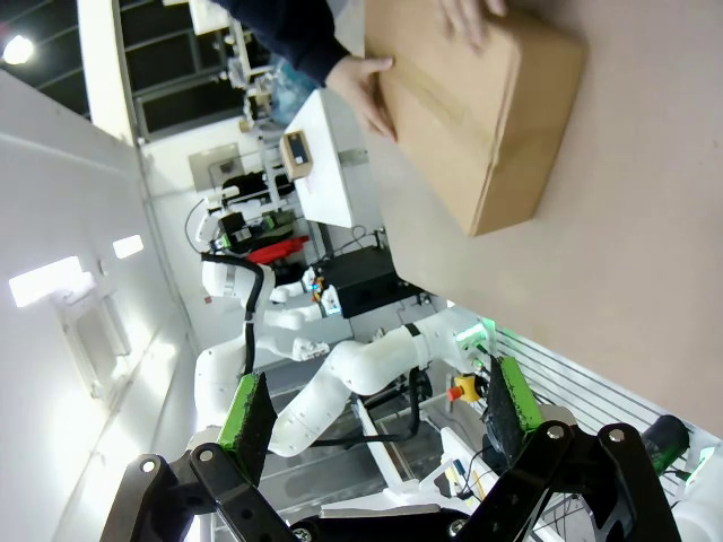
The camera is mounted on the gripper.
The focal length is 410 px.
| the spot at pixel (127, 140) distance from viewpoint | 501.7 cm |
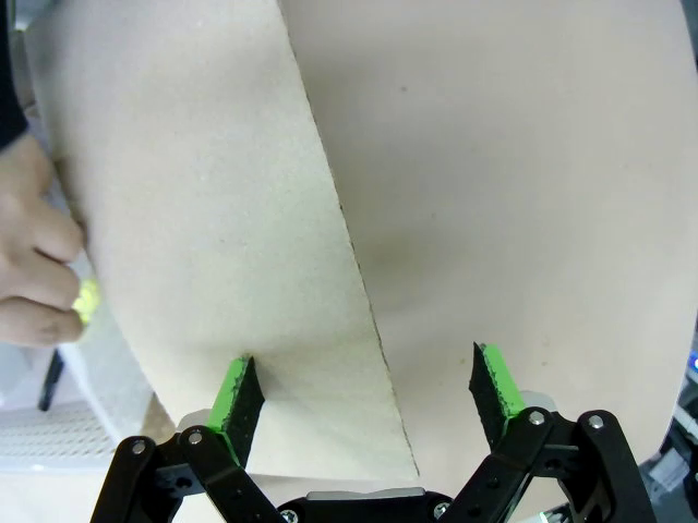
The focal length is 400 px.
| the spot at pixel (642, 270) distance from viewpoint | 29.1 cm |
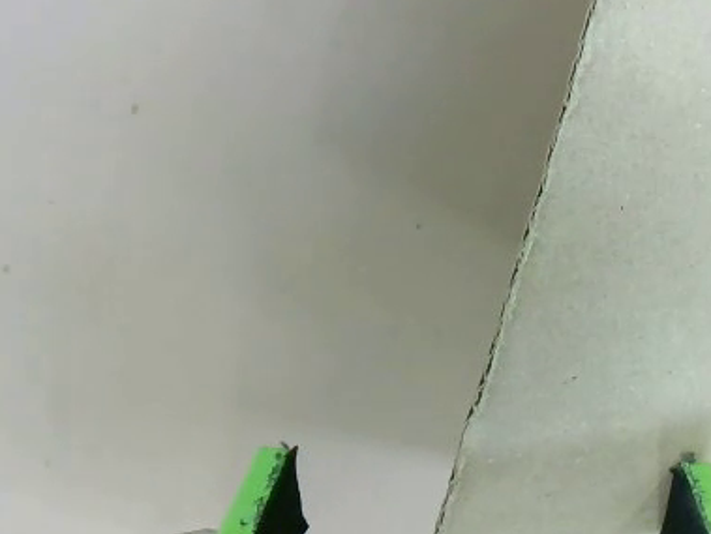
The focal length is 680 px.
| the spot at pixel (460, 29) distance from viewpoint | 23.2 cm |
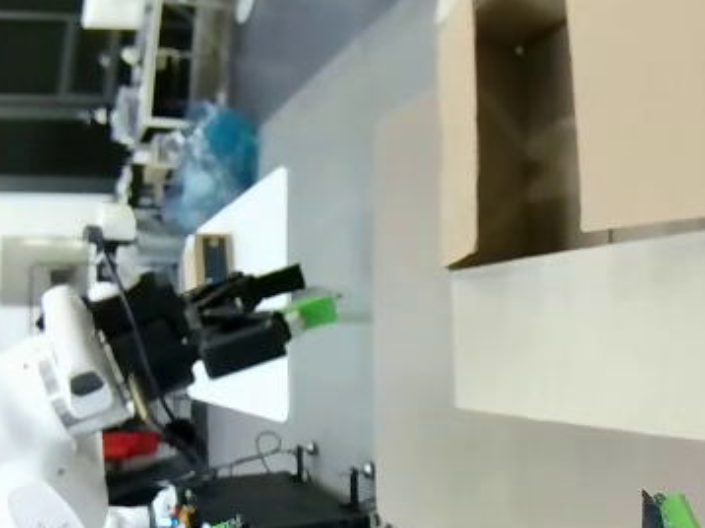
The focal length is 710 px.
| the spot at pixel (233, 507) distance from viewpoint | 277.7 cm |
